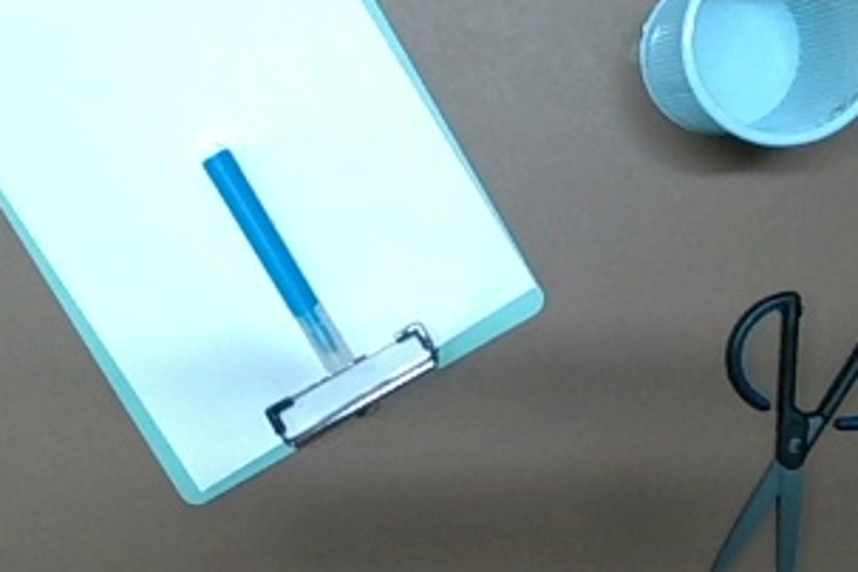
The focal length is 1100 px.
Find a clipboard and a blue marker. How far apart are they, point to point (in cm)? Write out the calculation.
Clipboard: pixel (176, 12), depth ≈ 55.6 cm
Blue marker: pixel (222, 168), depth ≈ 55.4 cm
Gap in the image plane ≈ 8.3 cm
Depth gap = 55.6 − 55.4 = 0.2 cm
Distance = √(gap in the image plane² + depth gap²) = √(8.3² + 0.2²) = 8.3 cm
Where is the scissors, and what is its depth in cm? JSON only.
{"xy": [799, 426], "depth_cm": 57.3}
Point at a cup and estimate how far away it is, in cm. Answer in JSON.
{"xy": [763, 49], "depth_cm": 54.4}
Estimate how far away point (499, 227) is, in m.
0.567
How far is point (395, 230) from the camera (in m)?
0.568
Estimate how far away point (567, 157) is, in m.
0.563
